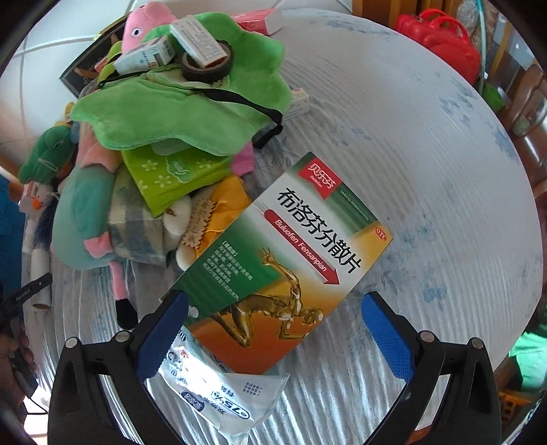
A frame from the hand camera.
> Roughly how far is point (x=158, y=93) from point (x=243, y=401) in the actual scene? Reply in plain English.
Best guess: 22.5 centimetres.
> Give me the depth of point (x=411, y=79). Reply in plain English.
19.9 centimetres, roughly.
> depth of point (x=158, y=93)
Reply in plain English.
Estimated at 11.9 centimetres.
> Compute the depth of point (x=210, y=128) in camera coordinates. Reply in plain English.
Somewhere near 12.4 centimetres.
> Depth estimate for point (x=385, y=225), please. Reply in plain English.
Estimated at 15.1 centimetres.
